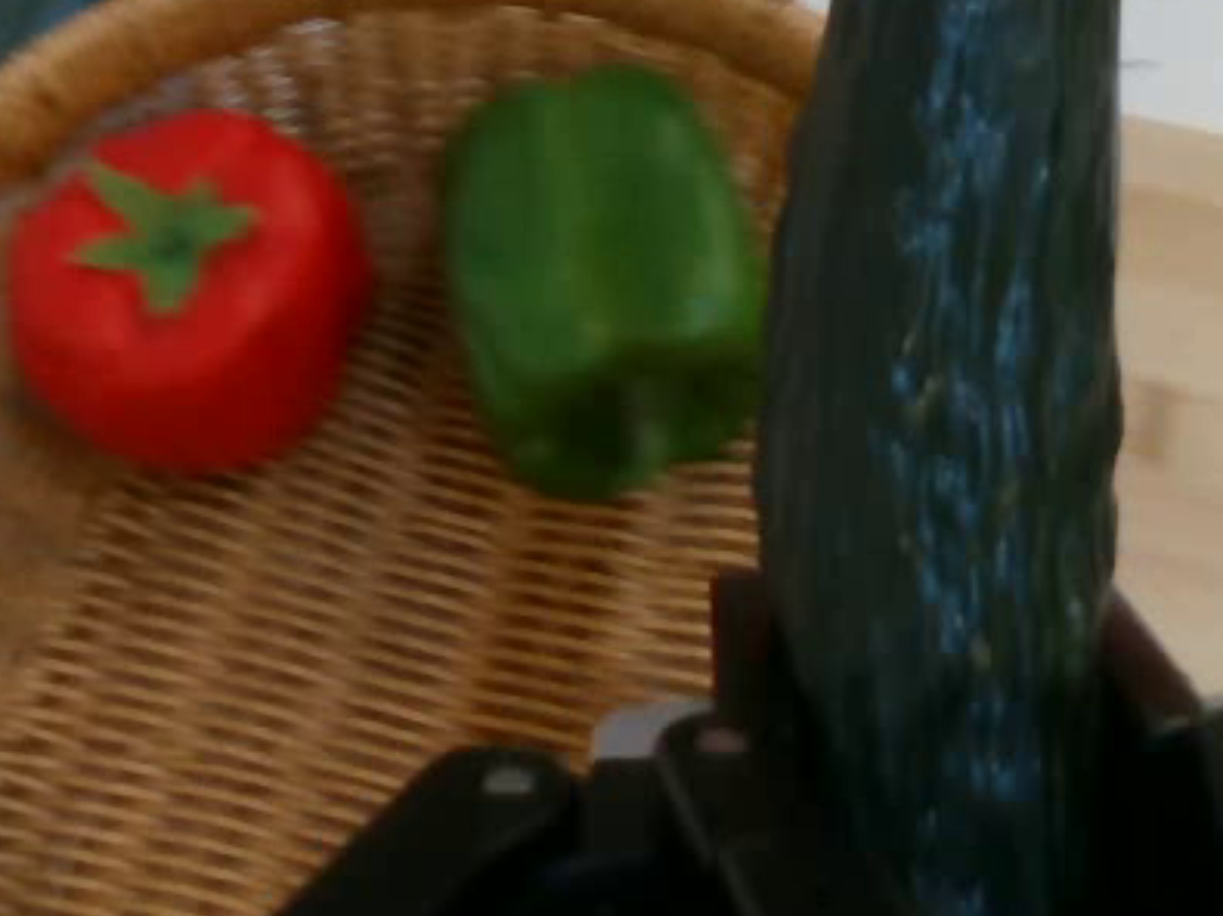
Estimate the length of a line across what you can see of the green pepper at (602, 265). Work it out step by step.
Actual size: about 8.6 cm
Opposite edges: (554, 79), (657, 475)
Size in the image = sqrt((657 - 554)^2 + (475 - 79)^2) = 409 px
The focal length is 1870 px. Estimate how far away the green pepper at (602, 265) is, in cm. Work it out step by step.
Depth = focal length * actual size / size in the image = 1870 * 8.6 / 409 = 39.3 cm
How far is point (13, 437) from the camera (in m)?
0.424
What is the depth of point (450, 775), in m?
0.136
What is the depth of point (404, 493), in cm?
42.6
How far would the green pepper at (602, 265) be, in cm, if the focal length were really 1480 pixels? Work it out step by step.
Depth = focal length * actual size / size in the image = 1480 * 8.6 / 409 = 31.1 cm
